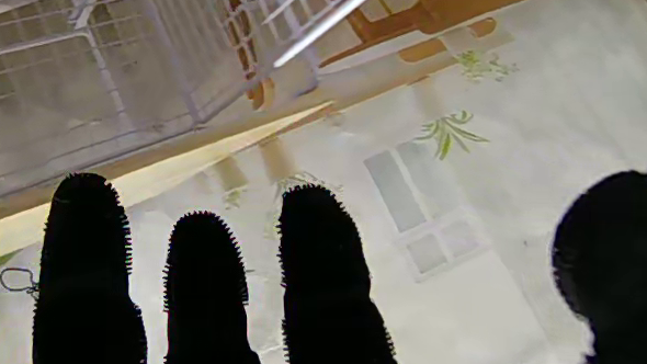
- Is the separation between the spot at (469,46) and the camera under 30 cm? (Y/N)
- N
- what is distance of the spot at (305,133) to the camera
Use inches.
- 28.4 in
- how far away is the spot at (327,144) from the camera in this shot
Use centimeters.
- 72.3 cm
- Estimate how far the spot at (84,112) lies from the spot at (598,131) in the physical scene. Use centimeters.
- 63.7 cm
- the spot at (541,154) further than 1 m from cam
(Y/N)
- N
